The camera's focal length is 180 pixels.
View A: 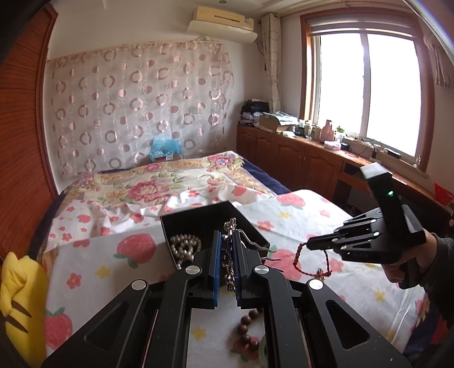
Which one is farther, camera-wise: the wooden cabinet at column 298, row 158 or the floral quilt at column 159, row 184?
wooden cabinet

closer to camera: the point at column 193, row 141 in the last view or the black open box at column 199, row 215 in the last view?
black open box at column 199, row 215 in the last view

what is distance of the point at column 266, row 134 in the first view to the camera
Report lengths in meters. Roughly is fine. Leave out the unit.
1.8

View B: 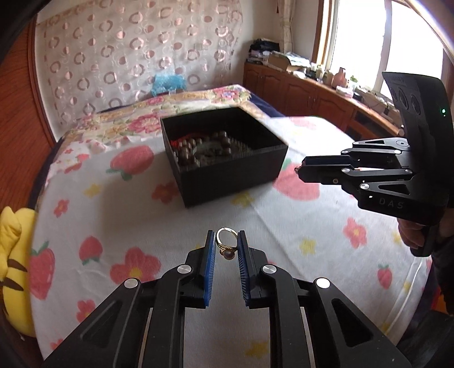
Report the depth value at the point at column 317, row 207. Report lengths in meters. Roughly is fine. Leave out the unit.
0.2

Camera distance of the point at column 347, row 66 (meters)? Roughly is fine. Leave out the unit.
1.1

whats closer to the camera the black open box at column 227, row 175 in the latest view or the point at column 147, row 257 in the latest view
point at column 147, row 257 in the latest view

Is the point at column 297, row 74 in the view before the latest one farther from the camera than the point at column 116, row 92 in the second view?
Yes

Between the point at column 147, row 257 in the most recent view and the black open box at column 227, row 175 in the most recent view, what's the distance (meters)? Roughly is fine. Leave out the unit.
0.1

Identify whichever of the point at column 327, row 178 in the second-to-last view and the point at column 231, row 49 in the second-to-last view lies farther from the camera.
point at column 231, row 49 in the second-to-last view

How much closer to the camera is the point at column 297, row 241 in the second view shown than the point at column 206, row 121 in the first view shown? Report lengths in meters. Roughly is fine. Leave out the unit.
1.9

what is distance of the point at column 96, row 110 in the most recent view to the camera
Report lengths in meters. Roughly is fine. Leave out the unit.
1.4

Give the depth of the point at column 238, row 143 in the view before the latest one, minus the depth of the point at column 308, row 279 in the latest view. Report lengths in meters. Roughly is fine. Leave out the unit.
2.2

